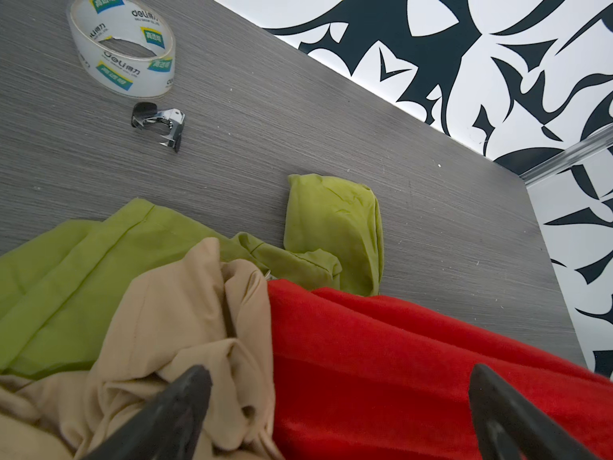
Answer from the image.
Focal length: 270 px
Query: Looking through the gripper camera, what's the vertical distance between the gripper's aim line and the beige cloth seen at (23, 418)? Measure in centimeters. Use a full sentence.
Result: The vertical component of the beige cloth's offset from the gripper axis, in the wrist image, is 7.4 cm down.
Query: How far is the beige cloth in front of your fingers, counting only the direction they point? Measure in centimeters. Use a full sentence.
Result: The forward distance from the fingertips along the tool axis to the beige cloth is 3.4 cm.
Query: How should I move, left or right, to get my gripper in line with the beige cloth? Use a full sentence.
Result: To center on the beige cloth, the arm must translate left.
